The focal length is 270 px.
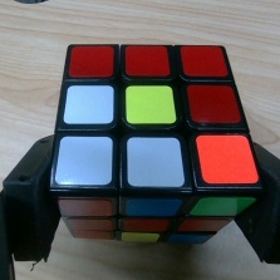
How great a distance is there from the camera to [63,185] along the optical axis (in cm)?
6.2

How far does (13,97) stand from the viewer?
162 mm

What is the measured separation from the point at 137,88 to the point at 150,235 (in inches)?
1.93

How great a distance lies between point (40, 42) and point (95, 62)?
0.420 feet

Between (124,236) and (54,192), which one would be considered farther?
(124,236)

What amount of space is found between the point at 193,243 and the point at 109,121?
0.246 ft

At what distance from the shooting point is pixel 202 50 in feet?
0.283

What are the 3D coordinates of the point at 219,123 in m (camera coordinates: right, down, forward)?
(0.020, -0.004, 0.073)

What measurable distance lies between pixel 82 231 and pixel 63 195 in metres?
0.031

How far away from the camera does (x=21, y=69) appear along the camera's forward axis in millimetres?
173

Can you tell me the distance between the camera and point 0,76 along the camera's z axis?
0.170 m

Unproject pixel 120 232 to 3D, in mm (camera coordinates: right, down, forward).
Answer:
(-7, 30, 89)

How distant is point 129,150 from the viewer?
6.8cm

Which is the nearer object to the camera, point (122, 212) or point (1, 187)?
point (122, 212)

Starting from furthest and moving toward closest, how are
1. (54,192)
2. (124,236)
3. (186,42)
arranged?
(186,42) → (124,236) → (54,192)

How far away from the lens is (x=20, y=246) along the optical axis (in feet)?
0.221

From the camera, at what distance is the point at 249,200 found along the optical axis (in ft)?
0.223
